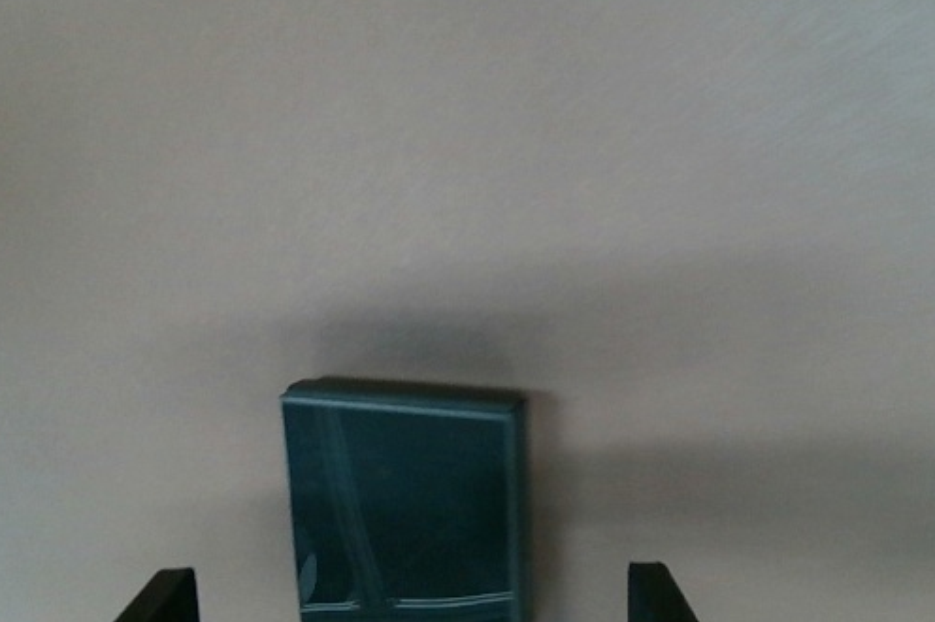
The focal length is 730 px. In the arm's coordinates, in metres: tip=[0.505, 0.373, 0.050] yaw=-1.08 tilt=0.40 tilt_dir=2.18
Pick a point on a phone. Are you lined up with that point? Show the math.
Phone: pixel (408, 530)
Where the gripper would land: (472, 515)
Gap right in the picture ≈ -0.019 m
Gap up in the picture ≈ -0.007 m
Picture right, in the arm's axes = (cos(yaw), sin(yaw)) = (cos(-1.08), sin(-1.08)) = (0.471, -0.882)
Picture up, in the arm's axes = (-sin(yaw), cos(yaw)) = (0.882, 0.471)
Move = gap right × picture right + gap up × picture up = -0.019 × (0.471, -0.882) + (-0.007) × (0.882, 0.471) = (-0.015, 0.013) m
New position = tip + move = (0.505, 0.373) + (-0.015, 0.013) = (0.490, 0.386) m
Length of the move = √((-0.015)² + 0.013²) = 0.01985 m
Lined up (within 0.02 m)? 0.01985 < 0.02, so yes
